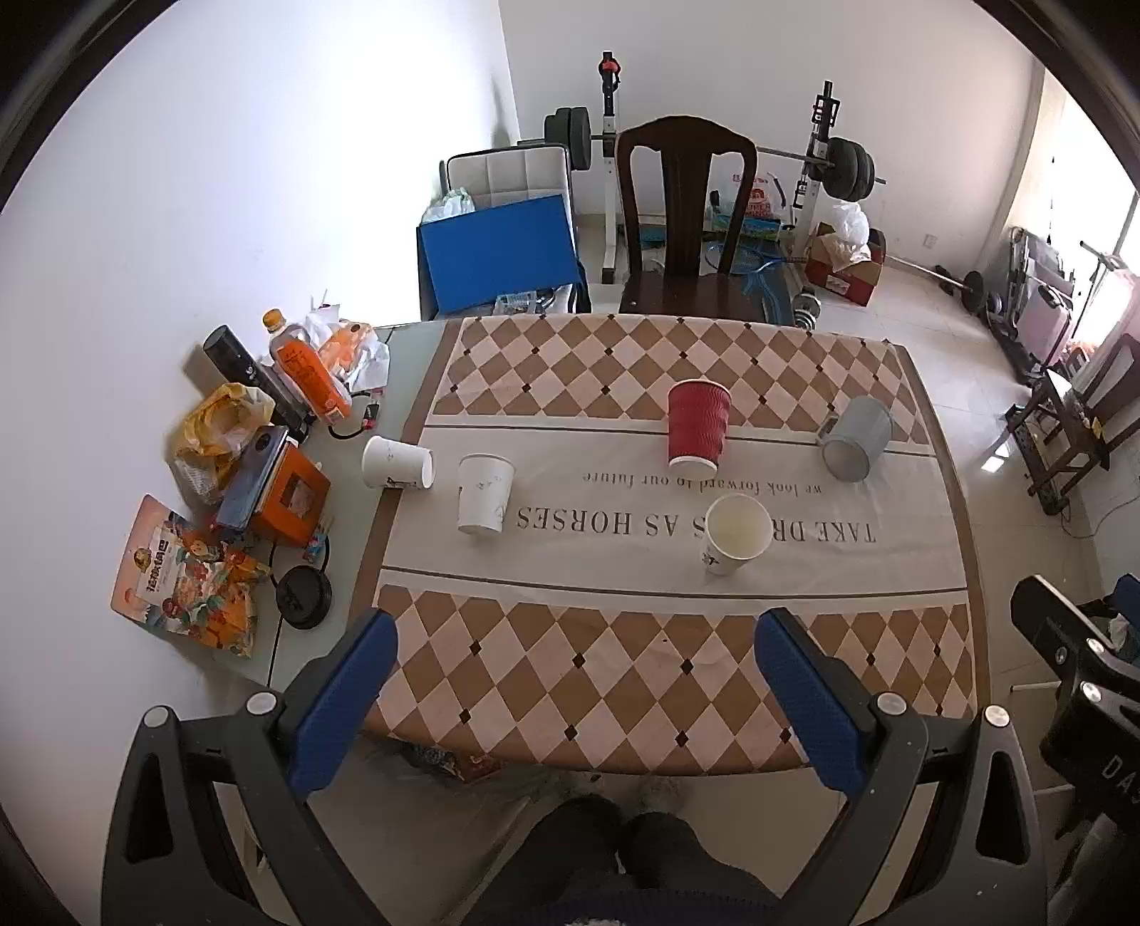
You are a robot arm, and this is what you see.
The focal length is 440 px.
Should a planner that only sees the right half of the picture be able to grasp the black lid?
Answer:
no
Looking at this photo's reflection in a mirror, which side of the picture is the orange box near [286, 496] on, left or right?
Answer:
right
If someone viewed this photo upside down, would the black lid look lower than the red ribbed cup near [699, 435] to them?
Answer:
no
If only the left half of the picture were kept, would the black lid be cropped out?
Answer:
no
